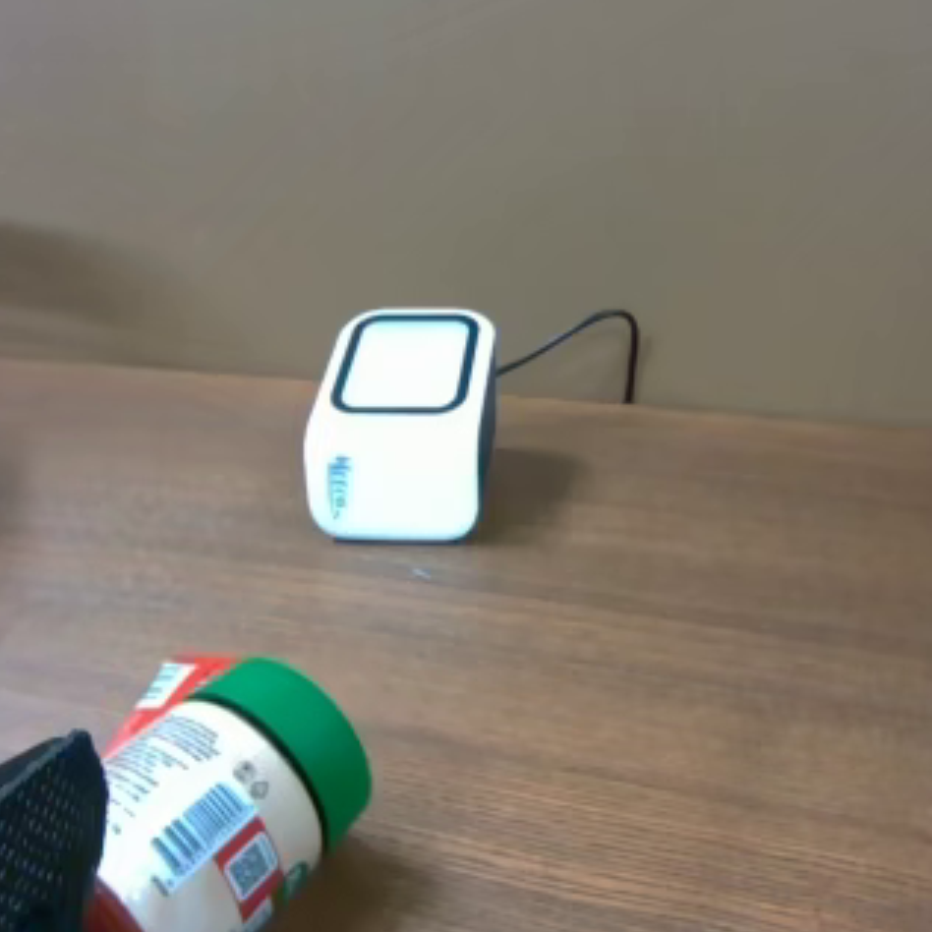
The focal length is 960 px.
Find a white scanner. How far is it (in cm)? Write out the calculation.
Position in the image: (399, 437)
Opposite edges: (308, 426), (494, 426)
Size in the image = 494 - 308 = 186 px
Real size ≈ 9.4 cm
Depth = focal length × real size / size in the image = 960 × 9.4 / 186 = 48.5 cm
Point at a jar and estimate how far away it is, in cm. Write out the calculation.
Position in the image: (240, 777)
Opposite edges: (121, 746), (280, 905)
Size in the image = √((280 - 121)² + (905 - 746)²) = 225 px
Real size ≈ 6.2 cm
Depth = focal length × real size / size in the image = 960 × 6.2 / 225 = 26.5 cm
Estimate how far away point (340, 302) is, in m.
0.679
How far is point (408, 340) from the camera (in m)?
0.530
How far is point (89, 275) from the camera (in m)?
0.723
